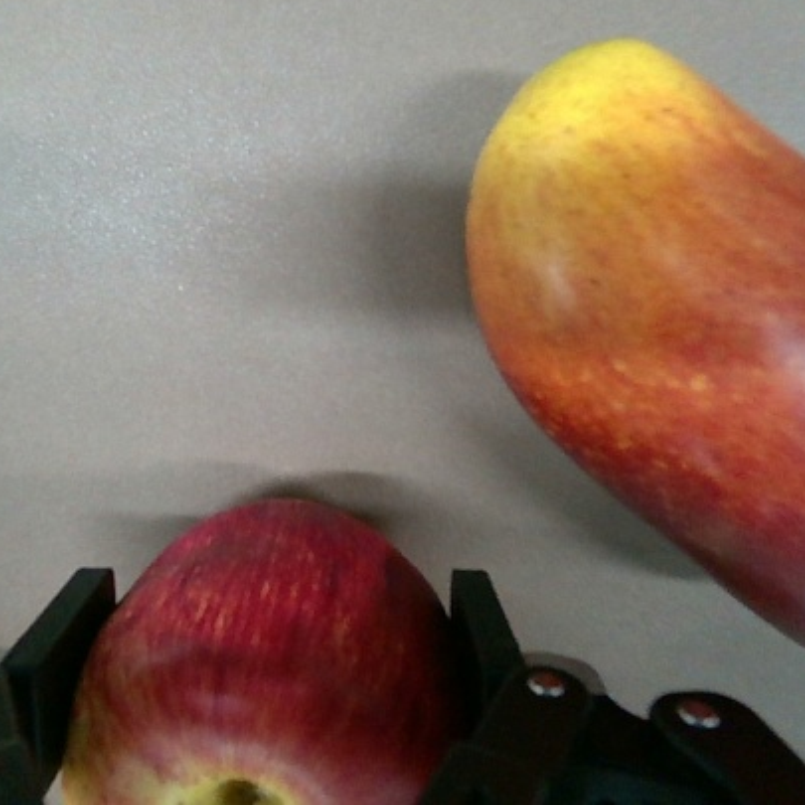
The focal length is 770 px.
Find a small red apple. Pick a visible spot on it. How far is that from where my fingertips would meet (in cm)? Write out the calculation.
Where the fingertips would meet: pixel (279, 627), depth ~ 16.4 cm
Small red apple: pixel (263, 648), depth ~ 11.7 cm
Forward = object depth - fingertip depth = 11.7 - 16.4 = -4.7 cm
Right of the fingertips ~ 0.0 cm
Down from the fingertips ~ -1.5 cm
Total distance = sqrt(forward**2 + right**2 + down**2) = sqrt((-4.7)**2 + 0.0**2 + (-1.5)**2) = 4.9 cm
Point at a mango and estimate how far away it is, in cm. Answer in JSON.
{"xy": [720, 366], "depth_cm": 11.0}
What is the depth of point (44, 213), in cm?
16.9
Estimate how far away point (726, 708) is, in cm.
10.3
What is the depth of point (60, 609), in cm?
13.7
